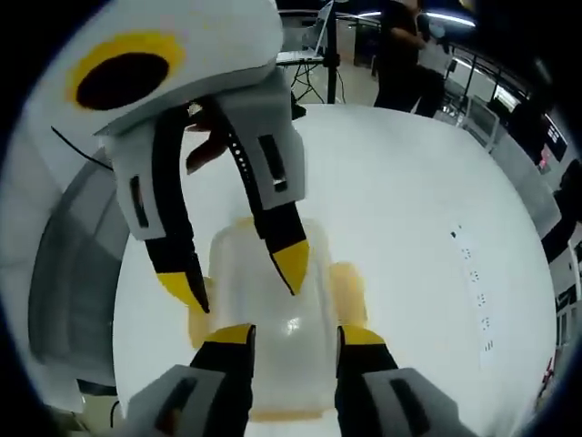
1. Please compare point (155, 225) and point (351, 72) and say which is nearer to the camera.
Point (155, 225).
2. Please tell me the depth of point (292, 331) as seen from the camera. [centimeters]
About 19.4 cm.
3. How much is the distance from point (292, 331) to point (325, 201)? [centimeters]
About 18.9 cm.
4. What's the depth of point (256, 139) in this frame? [centimeters]
About 7.5 cm.
5. What's the as-the-crow-flies distance from point (298, 113) to point (341, 240)? [centimeters]
About 37.4 cm.
